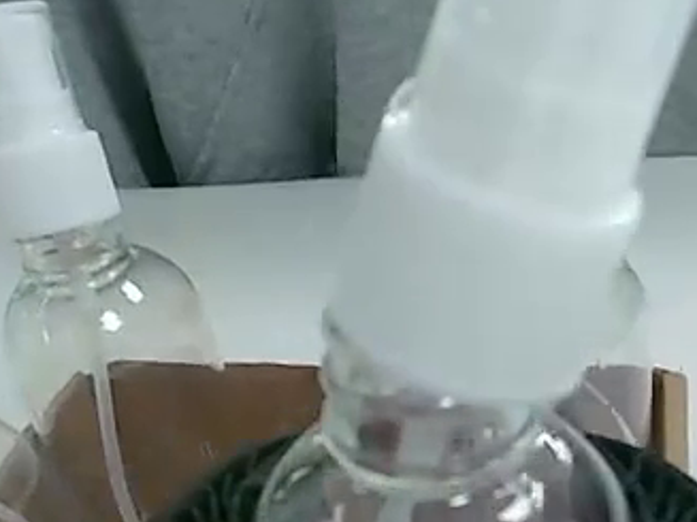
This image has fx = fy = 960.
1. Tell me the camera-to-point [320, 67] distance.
46.3 cm.
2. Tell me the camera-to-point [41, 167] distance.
20.7 cm.
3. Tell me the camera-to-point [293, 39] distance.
45.3 cm.
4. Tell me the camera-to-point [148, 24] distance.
47.4 cm.
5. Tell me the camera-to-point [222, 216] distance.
49.4 cm.
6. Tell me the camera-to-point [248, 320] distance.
40.6 cm.
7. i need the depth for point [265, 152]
50.1 cm.
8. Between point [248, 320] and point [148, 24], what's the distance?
15.9 cm.
